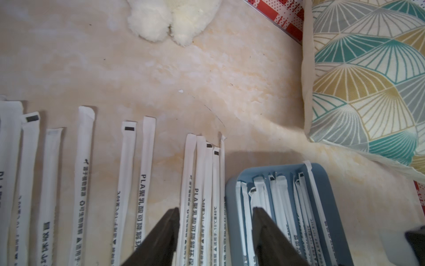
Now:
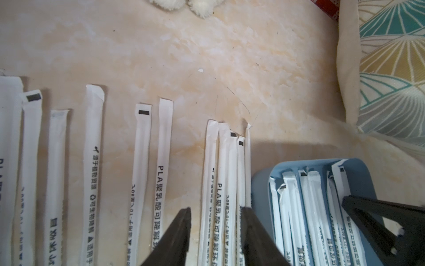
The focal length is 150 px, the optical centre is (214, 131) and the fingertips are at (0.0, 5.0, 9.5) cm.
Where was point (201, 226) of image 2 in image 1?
[179, 226]
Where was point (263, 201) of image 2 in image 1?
[233, 203]
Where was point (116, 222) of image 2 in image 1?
[102, 224]
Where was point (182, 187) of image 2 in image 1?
[163, 192]
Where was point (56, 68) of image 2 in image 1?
[52, 92]
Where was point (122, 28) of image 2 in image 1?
[112, 57]
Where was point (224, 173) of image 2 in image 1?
[201, 179]
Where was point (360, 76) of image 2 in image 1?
[313, 95]
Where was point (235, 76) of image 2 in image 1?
[212, 95]
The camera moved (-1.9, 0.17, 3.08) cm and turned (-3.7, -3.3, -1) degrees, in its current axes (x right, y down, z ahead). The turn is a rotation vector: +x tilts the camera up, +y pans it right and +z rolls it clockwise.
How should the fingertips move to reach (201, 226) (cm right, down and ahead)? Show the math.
Same point in image 1: (179, 226)
Lens distortion: small
Without the rotation = (179, 226) rotated by (3.7, 3.3, 1) degrees = (188, 211)
Shift in y = 211 − 226 = -15 px
Pixels from centre = 211 − 131 = 80 px
Depth = (focal length × move down − pixels from centre × move ahead) ÷ shift = (150 × 0.17 − 80 × 3.08) ÷ (-15) = (25.5 − 246.4) ÷ (-15) = -220.9 ÷ (-15) = 14.7 cm
Right of the camera ≈ -1.3 cm
Down from the camera ≈ 8.7 cm
Offset = (right, down, depth) − fingertips = (-1.3, 8.7, 14.7) − (0.0, 5.0, 9.5) = (-1.3, 3.7, 5.2) cm
Between the fingers? no
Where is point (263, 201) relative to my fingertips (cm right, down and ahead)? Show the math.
Same point in image 1: (233, 203)
Lens distortion: small
Without the rotation = (233, 203) rotated by (3.7, 3.3, 1) degrees = (240, 192)
Shift in x = 240 − 263 = -23 px
Pixels from centre = 240 − 214 = 26 px
Depth = (focal length × move right − pixels from centre × move ahead) ÷ shift = (150 × (-1.9) − 26 × 3.08) ÷ (-23) = (-285 − 80.08) ÷ (-23) = -365.08 ÷ (-23) = 15.9 cm
Right of the camera ≈ 5.1 cm
Down from the camera ≈ 6.9 cm
Offset = (right, down, depth) − fingertips = (5.1, 6.9, 15.9) − (0.0, 5.0, 9.5) = (5.1, 1.9, 6.4) cm
Between the fingers? no
